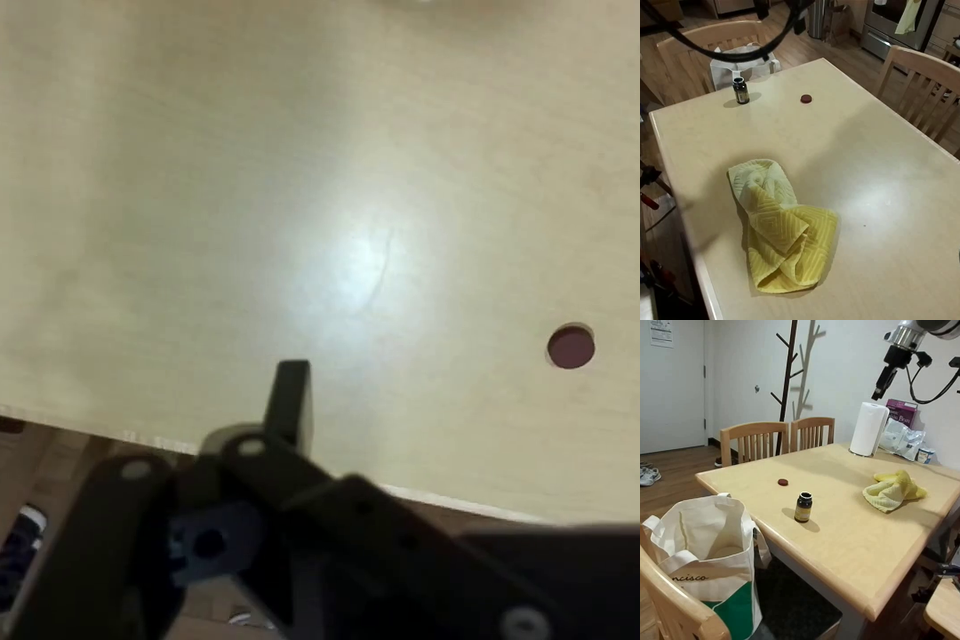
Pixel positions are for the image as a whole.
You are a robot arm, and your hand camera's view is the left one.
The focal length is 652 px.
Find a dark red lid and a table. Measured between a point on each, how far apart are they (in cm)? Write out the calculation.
Dark red lid: pixel (570, 346), depth ≈ 58.5 cm
Table: pixel (177, 293), depth ≈ 56.5 cm
Difference across the image ≈ 34.9 cm
Depth difference = 58.5 − 56.5 = 2.0 cm
Total distance = √(difference across the image² + depth difference²) = √(34.9² + 2.0²) = 35.0 cm
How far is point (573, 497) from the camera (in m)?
0.70
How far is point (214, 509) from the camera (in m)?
0.11
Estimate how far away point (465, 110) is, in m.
0.48
